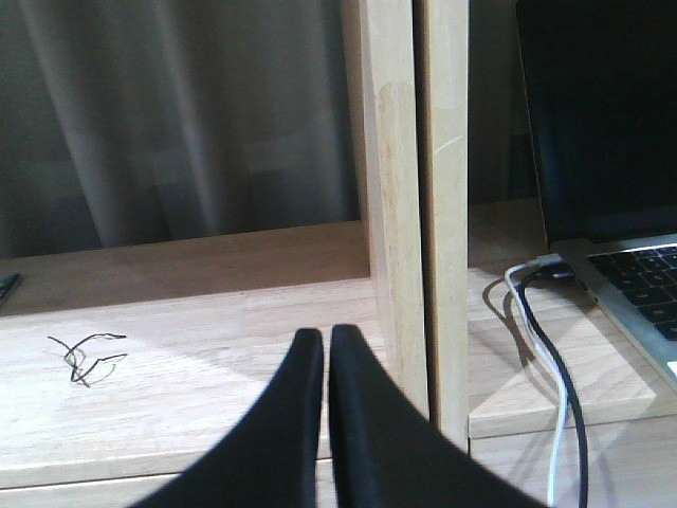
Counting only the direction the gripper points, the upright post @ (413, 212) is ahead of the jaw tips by 14 cm.
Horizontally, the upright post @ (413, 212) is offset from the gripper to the right.
